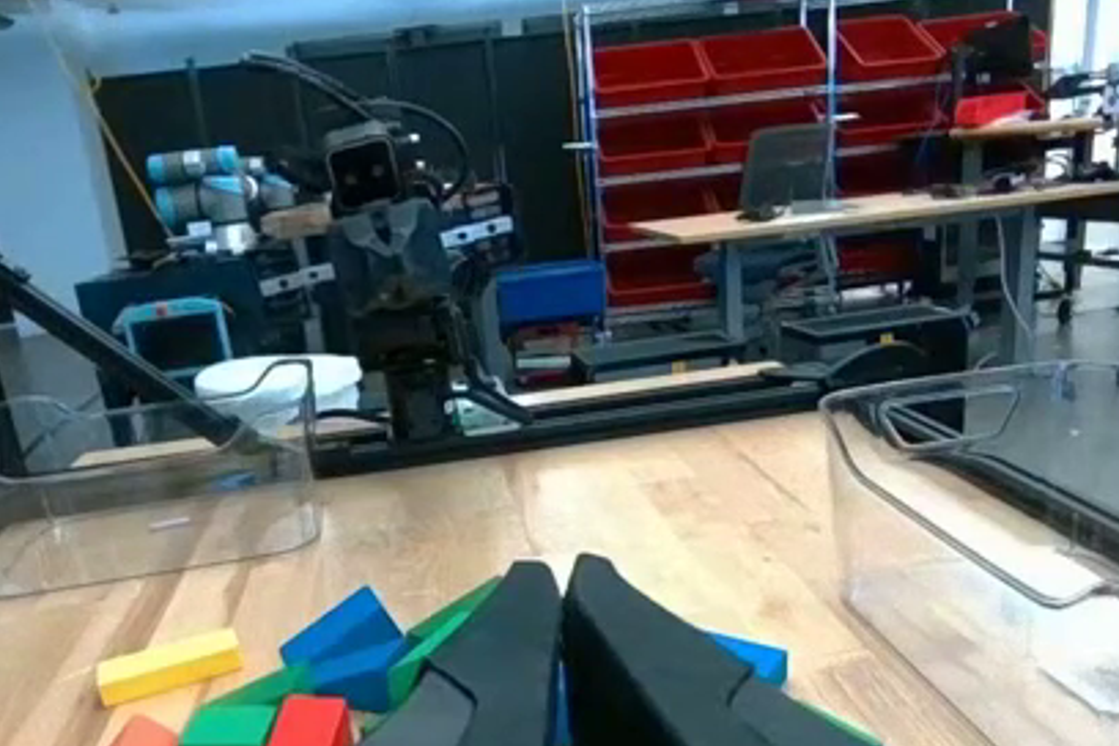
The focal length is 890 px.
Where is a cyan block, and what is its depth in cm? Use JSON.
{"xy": [355, 626], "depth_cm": 47.9}
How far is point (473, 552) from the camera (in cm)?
58.8
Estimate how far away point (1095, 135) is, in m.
3.456
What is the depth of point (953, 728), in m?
0.369
